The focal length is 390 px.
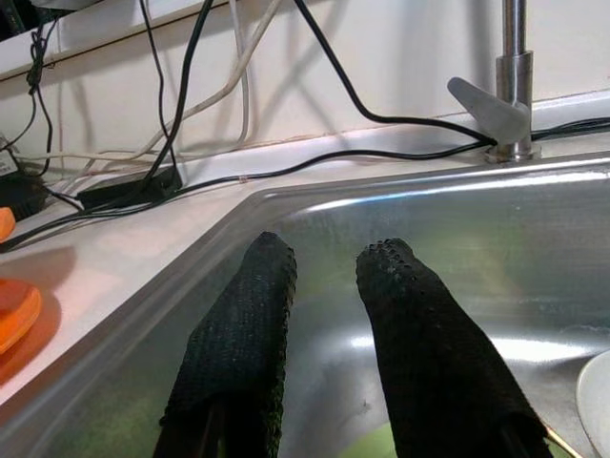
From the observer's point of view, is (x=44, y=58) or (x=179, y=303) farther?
(x=44, y=58)

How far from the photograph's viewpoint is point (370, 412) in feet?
1.139

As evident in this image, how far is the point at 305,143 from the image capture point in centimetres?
47.0

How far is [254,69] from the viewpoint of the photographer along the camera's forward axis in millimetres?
452

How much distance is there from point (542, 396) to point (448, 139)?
0.255 m

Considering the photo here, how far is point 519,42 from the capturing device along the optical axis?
306 mm

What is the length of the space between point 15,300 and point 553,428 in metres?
0.431

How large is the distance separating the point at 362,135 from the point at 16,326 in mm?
365

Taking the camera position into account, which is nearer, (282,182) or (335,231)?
(335,231)

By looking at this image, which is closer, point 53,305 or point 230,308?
point 230,308

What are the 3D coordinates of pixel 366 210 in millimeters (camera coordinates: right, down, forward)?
(57, -13, 355)

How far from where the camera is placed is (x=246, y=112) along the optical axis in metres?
0.477

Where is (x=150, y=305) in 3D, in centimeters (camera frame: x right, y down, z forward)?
(-10.7, 5.6, 25.8)

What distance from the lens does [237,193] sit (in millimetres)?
454

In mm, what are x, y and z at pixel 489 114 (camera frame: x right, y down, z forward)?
(150, -89, 306)

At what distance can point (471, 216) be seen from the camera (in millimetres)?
330

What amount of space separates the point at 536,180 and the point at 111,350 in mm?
333

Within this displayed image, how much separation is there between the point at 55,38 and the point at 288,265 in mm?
566

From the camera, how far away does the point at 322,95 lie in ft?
1.458

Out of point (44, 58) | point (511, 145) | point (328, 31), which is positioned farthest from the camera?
point (44, 58)

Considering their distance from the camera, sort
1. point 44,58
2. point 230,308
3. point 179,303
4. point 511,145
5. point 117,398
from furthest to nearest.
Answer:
point 44,58
point 511,145
point 179,303
point 117,398
point 230,308

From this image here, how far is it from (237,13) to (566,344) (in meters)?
0.454

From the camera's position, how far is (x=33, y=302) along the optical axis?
0.873 ft
